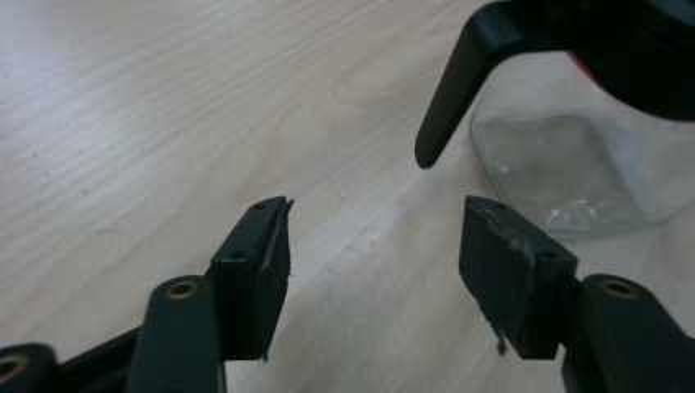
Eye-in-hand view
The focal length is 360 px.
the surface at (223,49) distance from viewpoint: 20.4 centimeters
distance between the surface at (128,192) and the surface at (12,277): 4.7 centimeters
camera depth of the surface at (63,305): 12.3 centimeters
